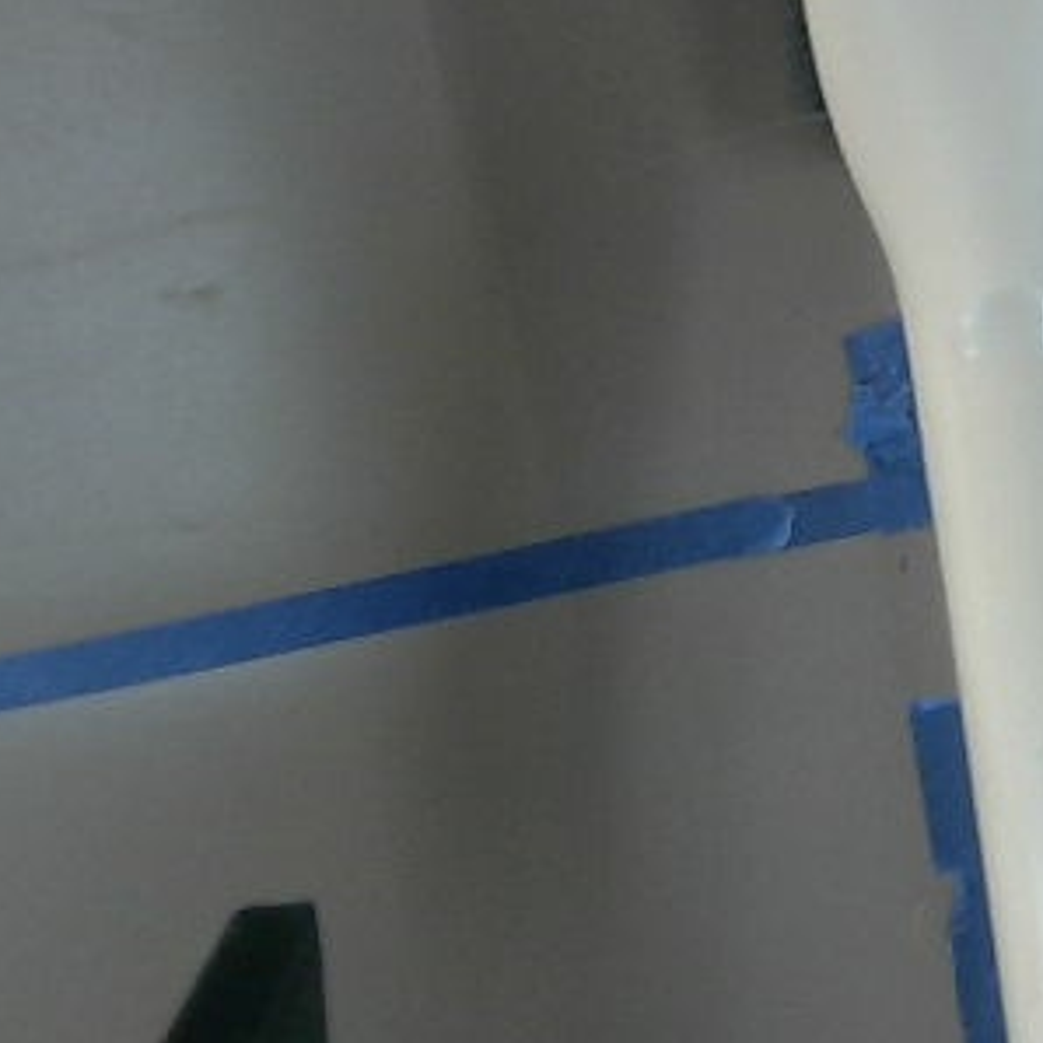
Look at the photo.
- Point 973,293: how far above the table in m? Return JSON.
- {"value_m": 0.06}
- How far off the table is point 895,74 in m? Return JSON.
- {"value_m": 0.06}
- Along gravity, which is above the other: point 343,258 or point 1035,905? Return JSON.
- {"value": "point 1035,905"}
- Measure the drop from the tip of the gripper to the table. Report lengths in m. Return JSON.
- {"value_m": 0.12}
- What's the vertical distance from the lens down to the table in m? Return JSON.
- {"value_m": 0.26}
